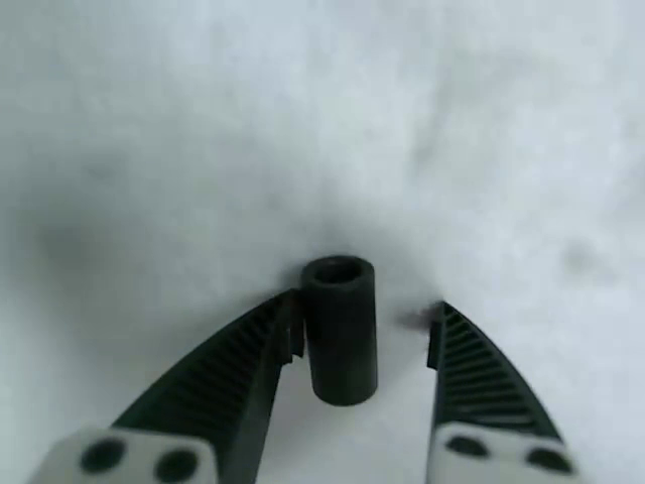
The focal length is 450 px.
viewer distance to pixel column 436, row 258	12.6 cm
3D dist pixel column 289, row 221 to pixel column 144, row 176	3.8 cm
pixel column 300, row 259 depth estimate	12.5 cm
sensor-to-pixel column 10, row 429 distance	14.7 cm
